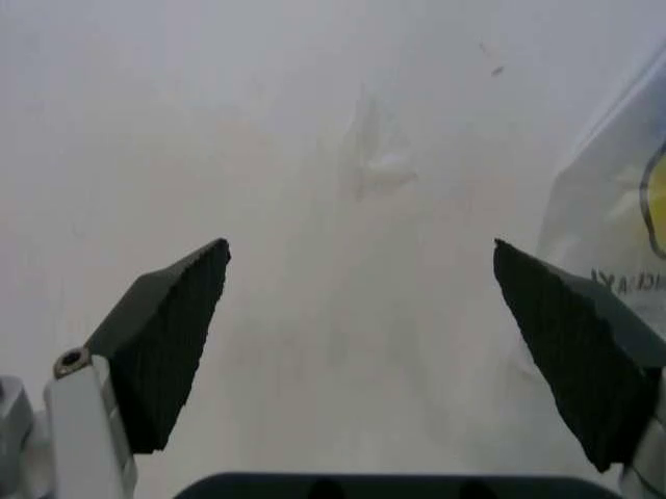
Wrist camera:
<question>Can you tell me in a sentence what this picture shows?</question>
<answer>Two dark, ridged gripper fingers are open over a pale surface, with printed, wrinkled plastic at the right edge.</answer>
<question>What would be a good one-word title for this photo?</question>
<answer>Gripper</answer>
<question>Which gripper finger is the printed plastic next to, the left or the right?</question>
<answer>The printed plastic is next to the right gripper finger.</answer>
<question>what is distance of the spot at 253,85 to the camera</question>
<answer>28.8cm</answer>
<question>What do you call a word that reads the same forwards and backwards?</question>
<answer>A palindrome</answer>
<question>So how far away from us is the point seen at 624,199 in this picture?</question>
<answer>33.6cm</answer>
